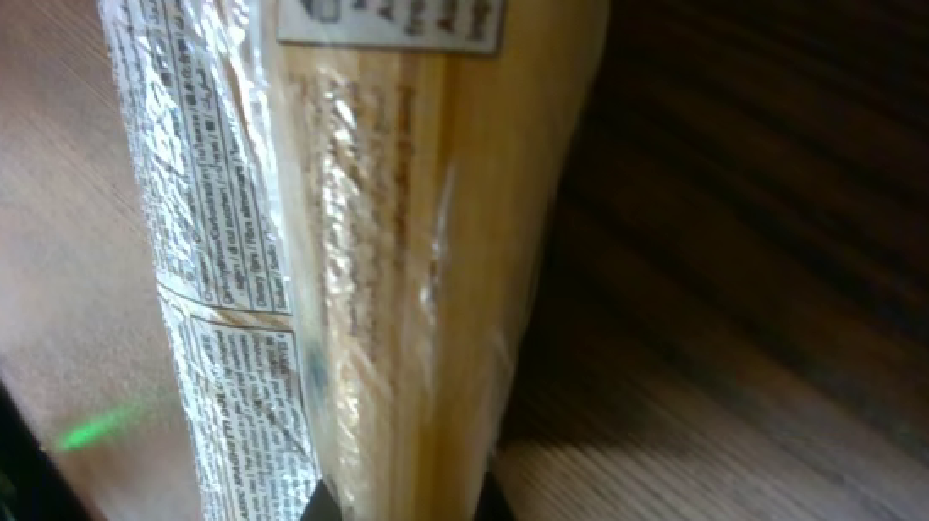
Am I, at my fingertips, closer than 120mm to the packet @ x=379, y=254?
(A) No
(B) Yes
B
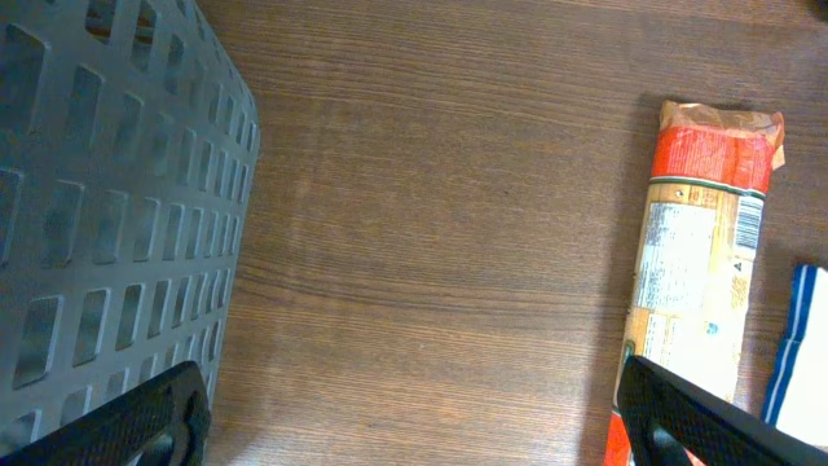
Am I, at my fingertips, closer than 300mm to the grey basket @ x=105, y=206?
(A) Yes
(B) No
A
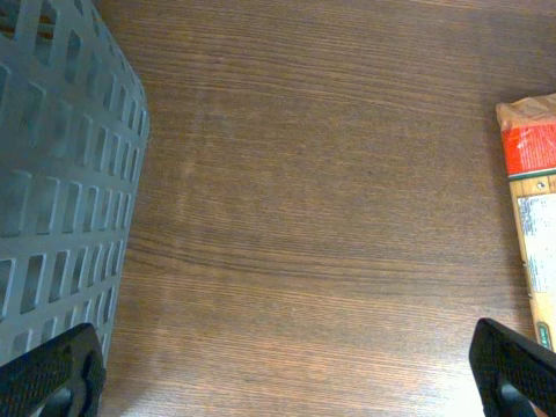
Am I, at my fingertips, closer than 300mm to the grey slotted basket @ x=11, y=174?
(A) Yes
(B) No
A
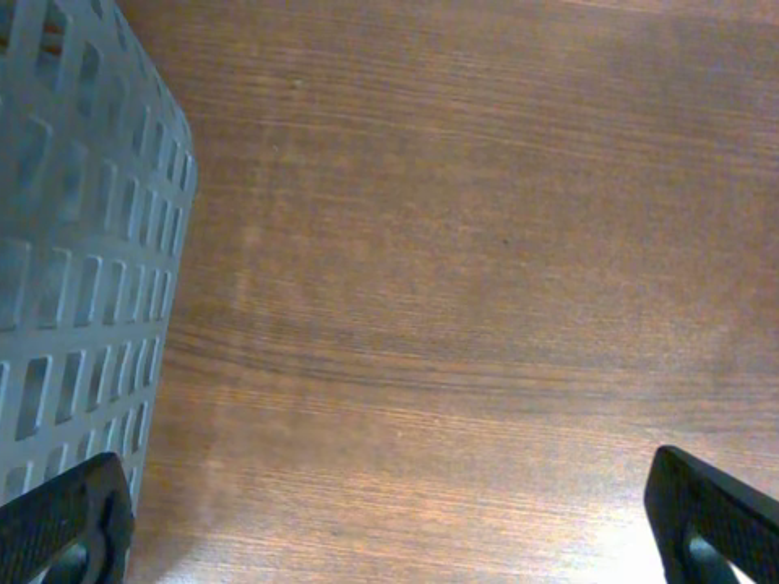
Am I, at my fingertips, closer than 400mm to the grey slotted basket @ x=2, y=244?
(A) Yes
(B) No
A
